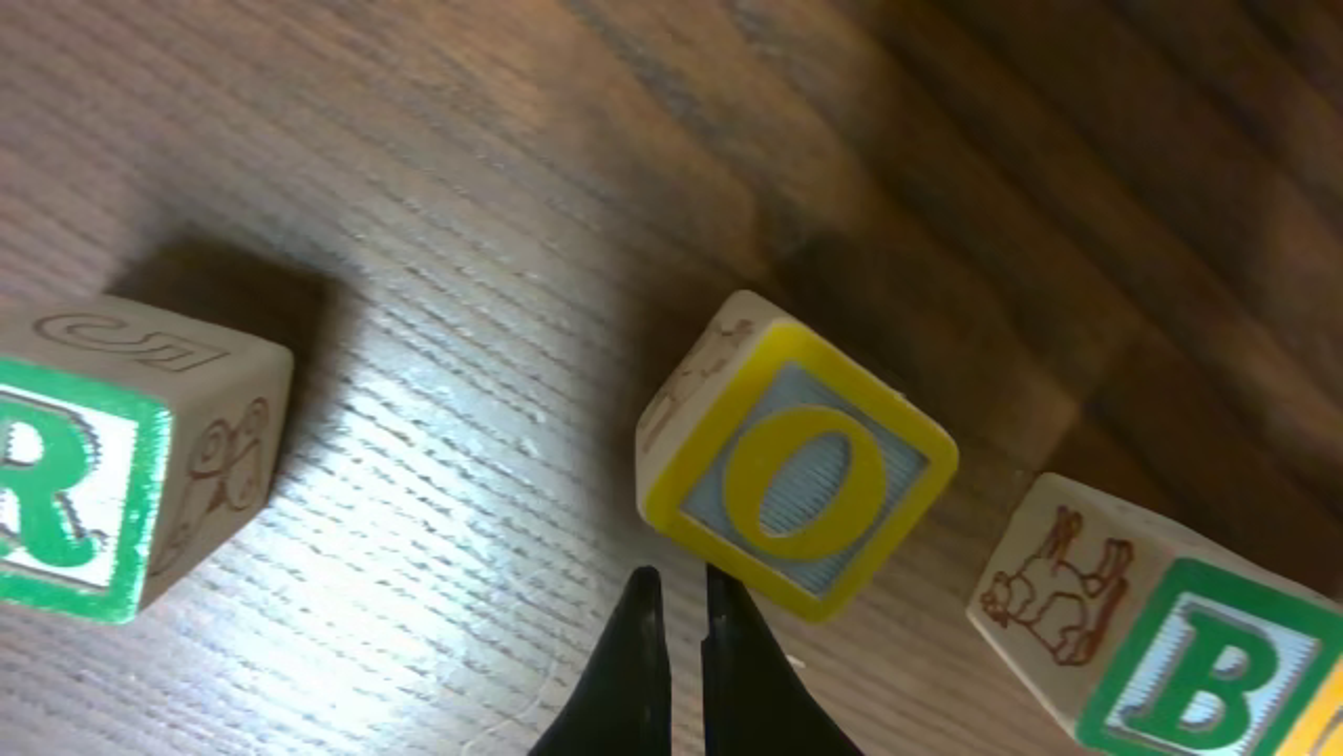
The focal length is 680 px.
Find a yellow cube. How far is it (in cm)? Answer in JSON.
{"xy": [794, 465], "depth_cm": 8.2}
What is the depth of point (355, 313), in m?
0.10
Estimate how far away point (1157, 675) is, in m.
0.09
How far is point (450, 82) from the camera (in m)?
0.10
